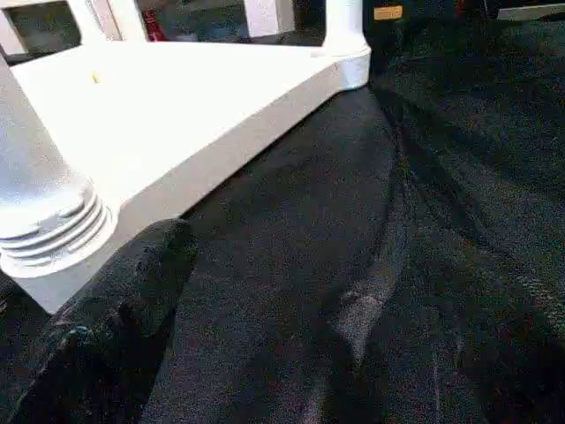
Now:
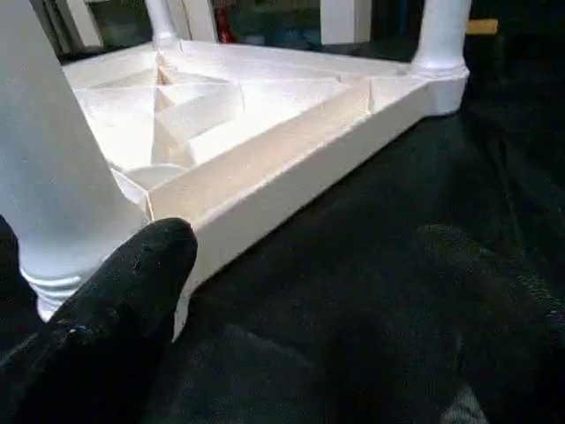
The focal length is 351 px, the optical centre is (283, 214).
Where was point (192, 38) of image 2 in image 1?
[122, 39]
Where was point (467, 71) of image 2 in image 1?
[369, 49]
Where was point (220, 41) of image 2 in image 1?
[150, 39]
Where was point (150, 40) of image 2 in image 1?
[78, 44]
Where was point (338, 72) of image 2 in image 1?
[258, 59]
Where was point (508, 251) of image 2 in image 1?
[396, 183]
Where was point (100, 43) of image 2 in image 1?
[24, 51]
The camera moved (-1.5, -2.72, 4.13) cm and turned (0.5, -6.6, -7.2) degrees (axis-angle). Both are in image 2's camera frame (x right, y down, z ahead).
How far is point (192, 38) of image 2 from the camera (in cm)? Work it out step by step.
Same point in image 1: (122, 39)
Lens distortion: small
Corrected for the turn = (122, 39) rotated by (-0.5, 6.6, 7.2) degrees = (191, 34)
Shift in y = 34 - 38 = -4 px, too small to triangulate
Estimated depth: about 83.9 cm
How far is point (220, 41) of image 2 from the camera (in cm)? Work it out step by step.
Same point in image 1: (150, 39)
Lens distortion: small
Corrected for the turn = (150, 39) rotated by (-0.5, 6.6, 7.2) degrees = (216, 36)
Shift in y = 36 - 41 = -5 px, too small to triangulate
Estimated depth: about 81.5 cm
